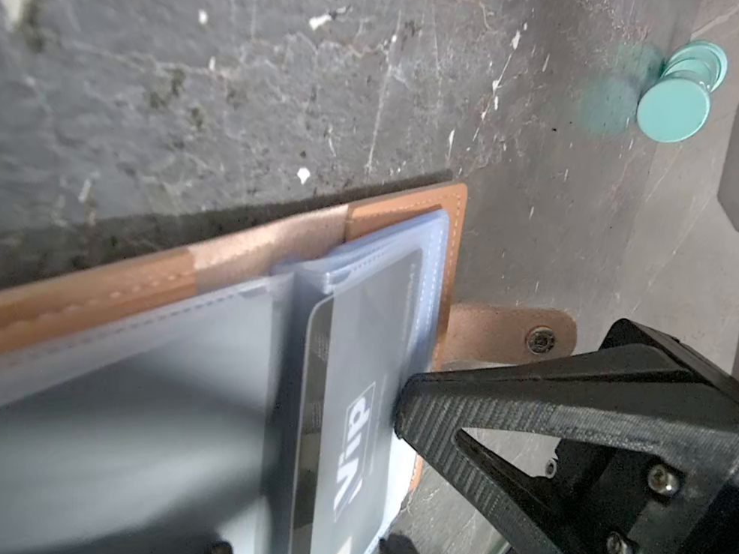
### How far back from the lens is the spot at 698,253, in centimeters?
62.2 centimeters

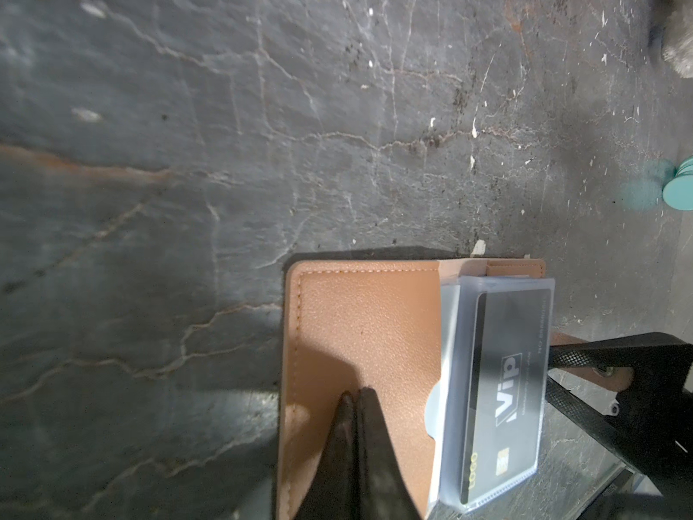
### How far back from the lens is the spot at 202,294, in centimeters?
7.4 centimeters

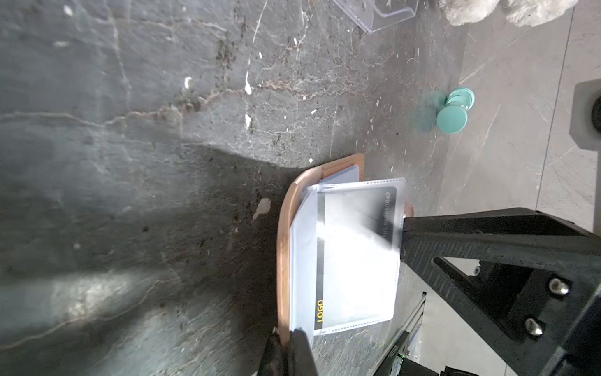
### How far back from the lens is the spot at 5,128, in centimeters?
5.7 centimeters

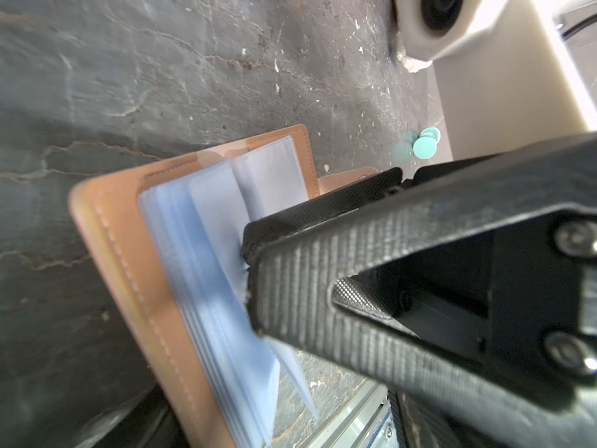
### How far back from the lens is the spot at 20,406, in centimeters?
7.4 centimeters

